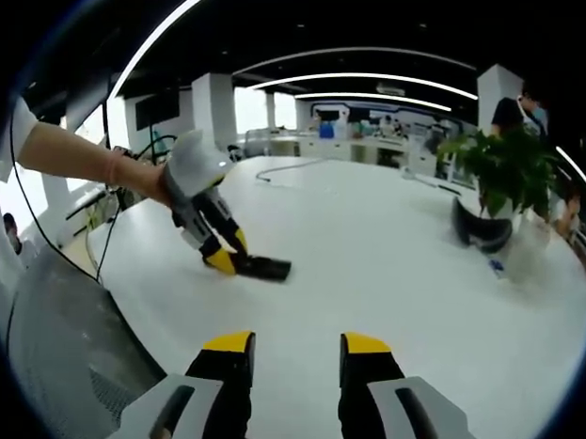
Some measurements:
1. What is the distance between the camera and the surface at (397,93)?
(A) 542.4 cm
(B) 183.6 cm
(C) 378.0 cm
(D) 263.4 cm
C
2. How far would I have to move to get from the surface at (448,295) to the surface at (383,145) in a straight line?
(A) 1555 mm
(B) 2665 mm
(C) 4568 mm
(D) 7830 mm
B
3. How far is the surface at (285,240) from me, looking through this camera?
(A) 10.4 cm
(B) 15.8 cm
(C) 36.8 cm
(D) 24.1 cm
C
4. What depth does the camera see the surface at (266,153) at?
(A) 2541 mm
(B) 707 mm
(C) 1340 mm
A
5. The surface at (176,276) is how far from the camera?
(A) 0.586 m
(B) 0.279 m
B
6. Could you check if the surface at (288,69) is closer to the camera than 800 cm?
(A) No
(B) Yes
B
